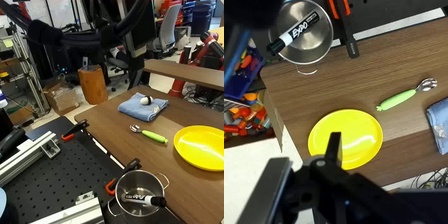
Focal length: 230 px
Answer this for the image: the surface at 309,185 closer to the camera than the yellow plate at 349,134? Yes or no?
Yes

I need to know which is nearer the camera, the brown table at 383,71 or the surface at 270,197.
The nearer one is the surface at 270,197.

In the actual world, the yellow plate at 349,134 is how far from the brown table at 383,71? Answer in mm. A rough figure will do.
Around 179 mm, point to point.

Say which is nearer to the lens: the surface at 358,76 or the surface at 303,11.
The surface at 303,11 sits closer.

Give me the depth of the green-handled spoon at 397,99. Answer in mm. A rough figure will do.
Maybe 521 mm.

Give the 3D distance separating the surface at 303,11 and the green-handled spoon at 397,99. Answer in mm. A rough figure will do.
It's about 271 mm.

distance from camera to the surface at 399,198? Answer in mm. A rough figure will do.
79 mm, roughly.

